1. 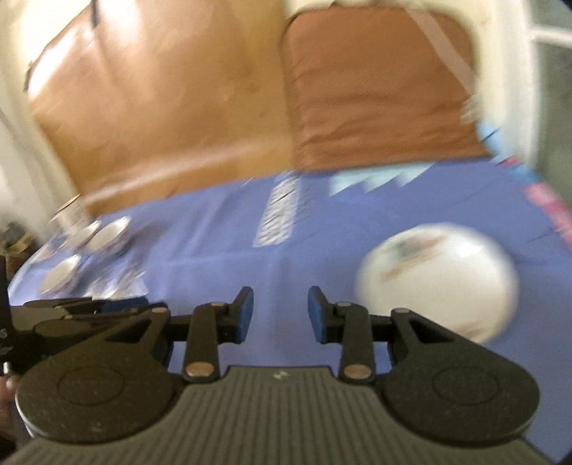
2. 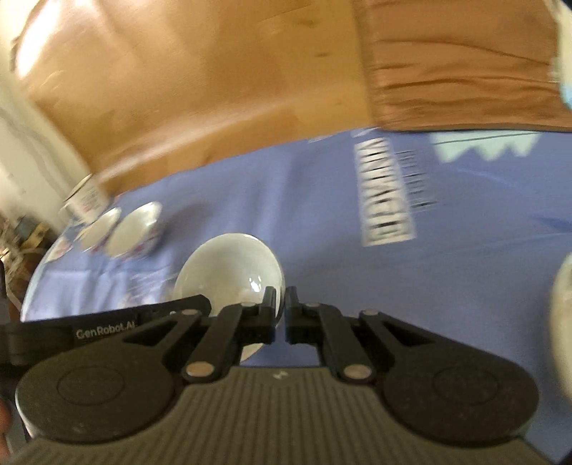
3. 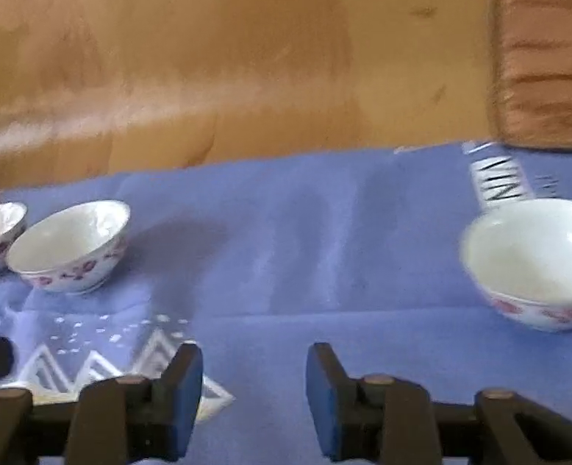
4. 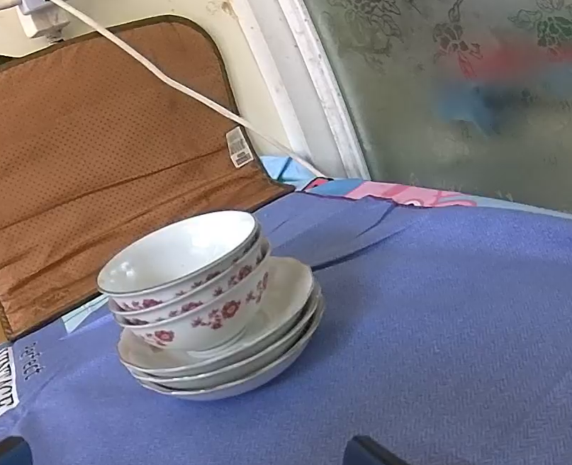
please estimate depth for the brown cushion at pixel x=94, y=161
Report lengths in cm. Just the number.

60.7

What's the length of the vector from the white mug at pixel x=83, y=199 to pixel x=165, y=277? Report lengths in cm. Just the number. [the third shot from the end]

37.8

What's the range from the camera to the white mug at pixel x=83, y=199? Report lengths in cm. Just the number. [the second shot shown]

48.4

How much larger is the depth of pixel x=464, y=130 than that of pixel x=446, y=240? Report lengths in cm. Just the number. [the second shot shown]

8.4

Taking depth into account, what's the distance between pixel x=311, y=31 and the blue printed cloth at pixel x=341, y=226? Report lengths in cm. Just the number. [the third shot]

22.7

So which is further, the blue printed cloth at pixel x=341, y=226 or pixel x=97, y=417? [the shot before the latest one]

blue printed cloth at pixel x=341, y=226

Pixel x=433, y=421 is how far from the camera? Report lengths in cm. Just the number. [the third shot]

8.1

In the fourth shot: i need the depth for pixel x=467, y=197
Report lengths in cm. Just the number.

41.7

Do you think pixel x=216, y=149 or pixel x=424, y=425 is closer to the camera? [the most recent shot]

pixel x=424, y=425

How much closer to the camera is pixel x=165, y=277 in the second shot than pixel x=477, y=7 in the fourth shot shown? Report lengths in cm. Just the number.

17.7

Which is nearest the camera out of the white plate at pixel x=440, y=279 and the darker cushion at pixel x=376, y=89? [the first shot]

white plate

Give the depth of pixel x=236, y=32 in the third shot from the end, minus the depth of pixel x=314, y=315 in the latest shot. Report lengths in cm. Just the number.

4.3

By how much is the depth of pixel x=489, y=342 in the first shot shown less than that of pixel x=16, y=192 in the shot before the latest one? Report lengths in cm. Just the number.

44.1

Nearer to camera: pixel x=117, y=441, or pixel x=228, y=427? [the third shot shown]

pixel x=117, y=441

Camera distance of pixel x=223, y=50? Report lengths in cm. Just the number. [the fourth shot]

70.9

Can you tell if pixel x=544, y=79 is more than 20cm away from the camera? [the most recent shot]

yes

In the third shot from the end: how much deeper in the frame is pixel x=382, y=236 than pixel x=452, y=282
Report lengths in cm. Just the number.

5.7

